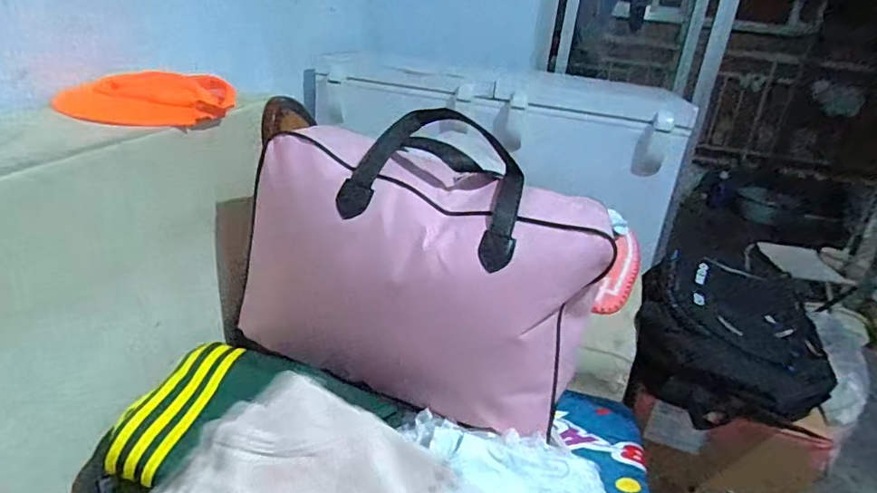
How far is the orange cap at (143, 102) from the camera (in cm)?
77.7
